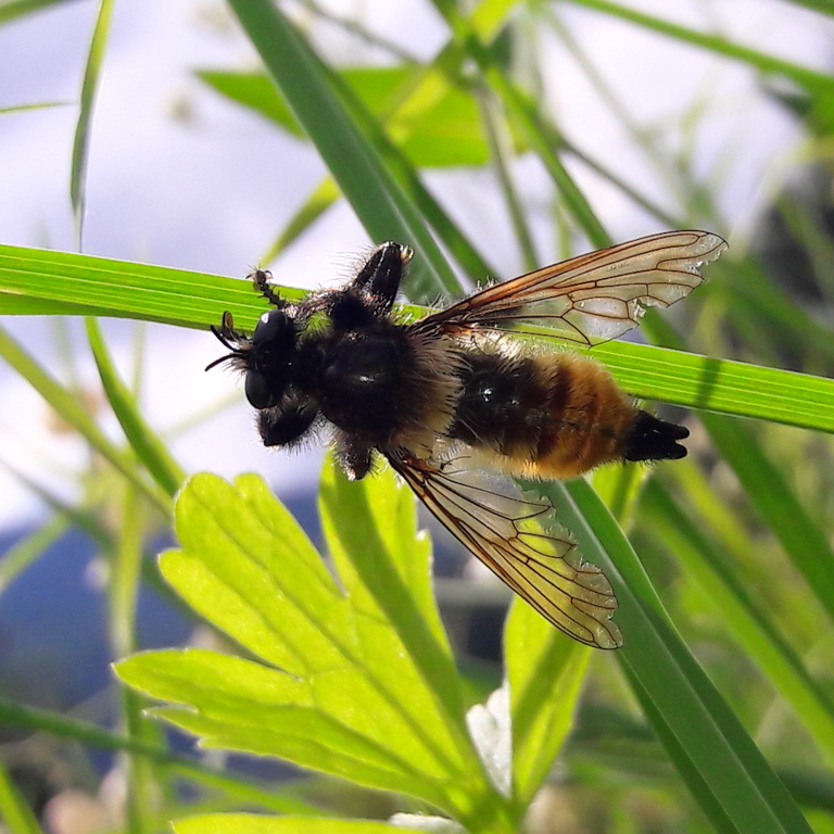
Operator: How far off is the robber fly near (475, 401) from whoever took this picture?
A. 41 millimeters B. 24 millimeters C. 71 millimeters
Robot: C. 71 millimeters
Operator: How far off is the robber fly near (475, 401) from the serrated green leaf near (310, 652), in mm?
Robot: 18 millimeters
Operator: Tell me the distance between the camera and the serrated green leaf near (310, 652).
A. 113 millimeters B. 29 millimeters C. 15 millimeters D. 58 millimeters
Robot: D. 58 millimeters
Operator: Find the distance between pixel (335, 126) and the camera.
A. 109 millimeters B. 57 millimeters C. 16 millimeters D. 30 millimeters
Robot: B. 57 millimeters
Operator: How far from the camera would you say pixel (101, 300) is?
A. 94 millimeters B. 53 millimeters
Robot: B. 53 millimeters
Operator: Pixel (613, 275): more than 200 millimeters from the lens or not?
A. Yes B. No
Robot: B. No
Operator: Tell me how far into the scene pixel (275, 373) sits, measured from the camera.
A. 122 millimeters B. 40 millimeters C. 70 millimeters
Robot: C. 70 millimeters
